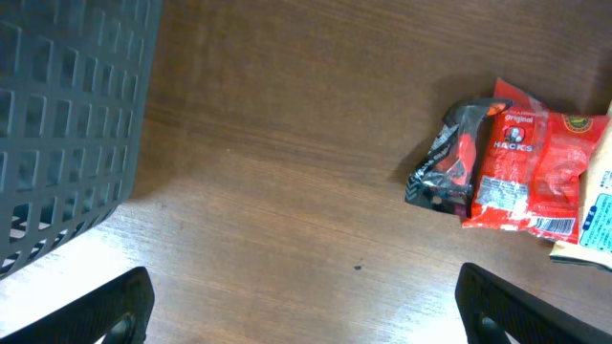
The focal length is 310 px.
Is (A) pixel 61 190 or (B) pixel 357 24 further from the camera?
(B) pixel 357 24

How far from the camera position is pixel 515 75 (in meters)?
0.344

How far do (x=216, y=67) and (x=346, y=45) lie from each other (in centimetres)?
15.1

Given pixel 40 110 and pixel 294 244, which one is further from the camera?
pixel 294 244

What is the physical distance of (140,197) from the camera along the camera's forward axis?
0.376m

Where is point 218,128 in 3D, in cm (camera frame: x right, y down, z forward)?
(-10.4, -5.2, 36.4)

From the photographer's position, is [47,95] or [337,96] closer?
[47,95]

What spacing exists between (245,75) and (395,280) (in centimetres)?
29.9

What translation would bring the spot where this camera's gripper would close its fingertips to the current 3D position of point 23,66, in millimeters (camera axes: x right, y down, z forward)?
(-172, -99, 92)

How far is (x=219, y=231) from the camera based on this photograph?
37.5cm

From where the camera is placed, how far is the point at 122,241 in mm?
382

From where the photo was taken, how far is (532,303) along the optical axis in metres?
0.071

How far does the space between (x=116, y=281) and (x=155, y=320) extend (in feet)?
1.237

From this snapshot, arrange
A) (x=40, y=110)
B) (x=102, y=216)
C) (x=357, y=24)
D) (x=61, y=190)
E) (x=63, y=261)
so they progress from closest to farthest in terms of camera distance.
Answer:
(x=40, y=110) < (x=61, y=190) < (x=102, y=216) < (x=357, y=24) < (x=63, y=261)

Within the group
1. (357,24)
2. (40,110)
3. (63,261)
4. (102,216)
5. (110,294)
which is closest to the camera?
(110,294)

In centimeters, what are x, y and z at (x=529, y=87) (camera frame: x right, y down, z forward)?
(24.9, -9.6, 34.4)

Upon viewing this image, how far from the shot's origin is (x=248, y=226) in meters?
0.373

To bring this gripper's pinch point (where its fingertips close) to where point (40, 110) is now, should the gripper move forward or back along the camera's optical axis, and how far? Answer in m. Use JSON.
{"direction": "forward", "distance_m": 0.113}

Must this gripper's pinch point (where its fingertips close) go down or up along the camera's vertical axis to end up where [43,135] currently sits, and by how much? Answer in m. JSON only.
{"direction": "up", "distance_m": 0.060}

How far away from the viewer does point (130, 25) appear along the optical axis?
0.294 meters

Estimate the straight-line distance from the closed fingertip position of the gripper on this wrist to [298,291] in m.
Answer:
0.304

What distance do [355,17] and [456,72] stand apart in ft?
0.424

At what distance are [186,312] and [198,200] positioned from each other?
145 mm

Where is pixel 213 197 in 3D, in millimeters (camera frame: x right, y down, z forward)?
(-112, 29, 372)

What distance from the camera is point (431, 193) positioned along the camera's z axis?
1.136 ft

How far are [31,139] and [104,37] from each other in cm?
10.7

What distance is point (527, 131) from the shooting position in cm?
31.4
